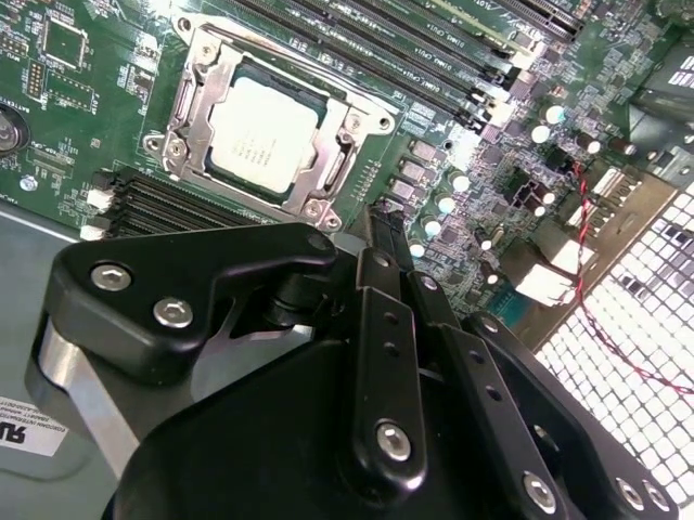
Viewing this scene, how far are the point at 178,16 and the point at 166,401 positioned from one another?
6.60 inches

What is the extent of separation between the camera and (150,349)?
0.218 feet

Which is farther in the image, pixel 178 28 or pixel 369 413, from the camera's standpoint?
pixel 178 28

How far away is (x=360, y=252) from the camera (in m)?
0.122

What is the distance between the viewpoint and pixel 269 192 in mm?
209

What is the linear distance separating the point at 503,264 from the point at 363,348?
0.551 feet

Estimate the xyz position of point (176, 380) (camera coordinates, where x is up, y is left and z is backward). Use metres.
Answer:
(-0.021, 0.029, -0.073)

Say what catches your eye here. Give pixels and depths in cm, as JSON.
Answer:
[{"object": "cpu cover", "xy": [196, 91], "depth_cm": 18.6}]

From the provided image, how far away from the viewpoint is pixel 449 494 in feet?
0.218

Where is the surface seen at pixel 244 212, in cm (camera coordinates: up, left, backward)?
(2.3, 5.2, -22.0)

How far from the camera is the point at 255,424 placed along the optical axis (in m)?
0.064

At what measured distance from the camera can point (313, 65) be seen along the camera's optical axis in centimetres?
18.4

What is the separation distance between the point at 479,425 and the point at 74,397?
70 millimetres

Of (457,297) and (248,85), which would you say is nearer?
(248,85)

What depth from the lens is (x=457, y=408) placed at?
81mm

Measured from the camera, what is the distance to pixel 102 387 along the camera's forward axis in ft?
0.220

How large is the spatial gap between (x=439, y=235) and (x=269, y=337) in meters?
0.142
